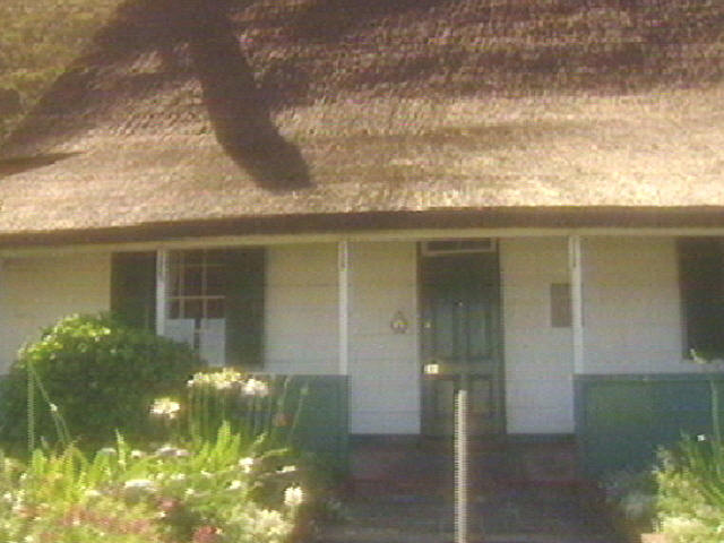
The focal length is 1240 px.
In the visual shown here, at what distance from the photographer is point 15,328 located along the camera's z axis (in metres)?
13.6

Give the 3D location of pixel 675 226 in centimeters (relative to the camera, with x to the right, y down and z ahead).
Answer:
(282, -40, 1112)

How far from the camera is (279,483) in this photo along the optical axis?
9.35 metres

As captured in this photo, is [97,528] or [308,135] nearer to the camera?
[97,528]

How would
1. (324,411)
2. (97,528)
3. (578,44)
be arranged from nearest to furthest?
(97,528)
(324,411)
(578,44)

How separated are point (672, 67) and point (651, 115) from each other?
0.97 m

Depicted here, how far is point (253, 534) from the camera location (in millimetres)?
7820

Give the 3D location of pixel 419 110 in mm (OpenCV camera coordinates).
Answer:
(592, -1670, 12836)

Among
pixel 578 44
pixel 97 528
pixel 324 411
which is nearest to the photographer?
pixel 97 528

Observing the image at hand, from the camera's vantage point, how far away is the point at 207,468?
27.9 ft

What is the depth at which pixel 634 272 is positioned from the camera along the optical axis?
12750 mm

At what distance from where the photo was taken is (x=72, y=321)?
38.2ft

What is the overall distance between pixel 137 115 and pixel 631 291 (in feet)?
18.9

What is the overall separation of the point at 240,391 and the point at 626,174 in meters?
4.01

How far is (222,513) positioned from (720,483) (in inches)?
134

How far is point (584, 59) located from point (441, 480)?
4.85 metres

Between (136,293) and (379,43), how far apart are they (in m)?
3.91

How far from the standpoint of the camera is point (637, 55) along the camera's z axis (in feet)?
43.8

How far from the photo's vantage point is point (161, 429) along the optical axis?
10383 mm

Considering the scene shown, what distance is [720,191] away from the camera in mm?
10969

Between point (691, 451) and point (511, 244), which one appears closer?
point (691, 451)

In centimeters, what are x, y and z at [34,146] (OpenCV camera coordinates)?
(-372, -142, 1409)
